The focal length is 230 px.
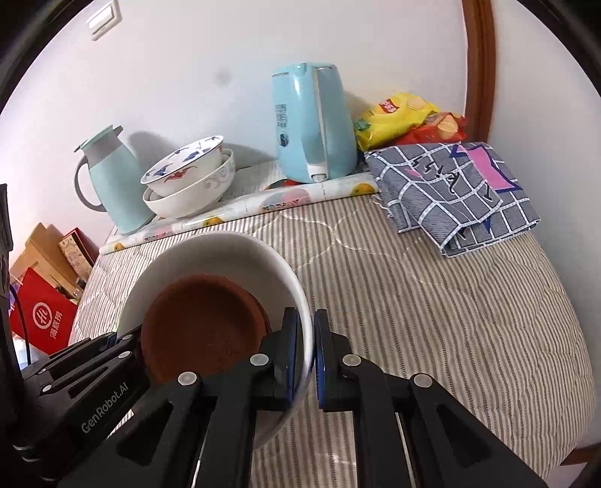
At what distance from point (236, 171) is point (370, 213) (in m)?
0.320

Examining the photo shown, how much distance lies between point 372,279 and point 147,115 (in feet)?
1.823

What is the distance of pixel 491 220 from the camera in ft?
0.863

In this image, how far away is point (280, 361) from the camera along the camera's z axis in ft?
0.256

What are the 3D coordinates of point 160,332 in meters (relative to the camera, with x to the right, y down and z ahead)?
(-0.081, 0.042, 0.106)

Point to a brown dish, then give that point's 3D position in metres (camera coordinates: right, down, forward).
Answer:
[203,322], at (-0.059, 0.038, 0.121)

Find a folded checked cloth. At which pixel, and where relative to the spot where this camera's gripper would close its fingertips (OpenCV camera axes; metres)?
(458, 191), offset (0.224, -0.132, 0.149)

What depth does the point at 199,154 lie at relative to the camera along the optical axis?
0.431 meters

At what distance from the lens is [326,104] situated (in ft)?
0.949

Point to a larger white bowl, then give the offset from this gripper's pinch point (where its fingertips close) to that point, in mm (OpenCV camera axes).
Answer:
(187, 198), offset (-189, -128, 199)

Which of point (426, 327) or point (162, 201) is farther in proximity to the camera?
point (162, 201)

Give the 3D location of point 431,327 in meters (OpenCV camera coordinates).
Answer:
(0.133, 0.076, 0.211)

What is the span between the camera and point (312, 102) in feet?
0.788

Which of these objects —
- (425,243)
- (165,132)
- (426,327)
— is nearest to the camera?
(426,327)

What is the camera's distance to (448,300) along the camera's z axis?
224 millimetres

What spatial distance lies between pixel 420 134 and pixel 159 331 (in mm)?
454

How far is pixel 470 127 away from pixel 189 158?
0.693 meters

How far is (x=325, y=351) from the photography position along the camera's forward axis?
8.3 cm

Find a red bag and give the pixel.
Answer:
(41, 319)

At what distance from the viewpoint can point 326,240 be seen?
310 millimetres

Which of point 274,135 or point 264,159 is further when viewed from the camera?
point 264,159
